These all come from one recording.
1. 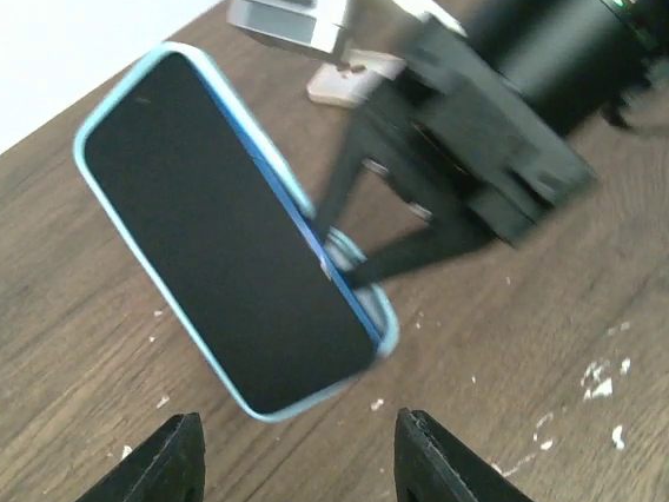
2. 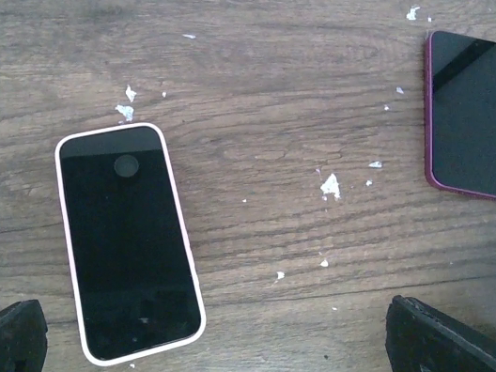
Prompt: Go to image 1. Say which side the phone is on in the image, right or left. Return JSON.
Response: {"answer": "left"}

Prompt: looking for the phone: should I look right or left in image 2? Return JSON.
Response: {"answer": "left"}

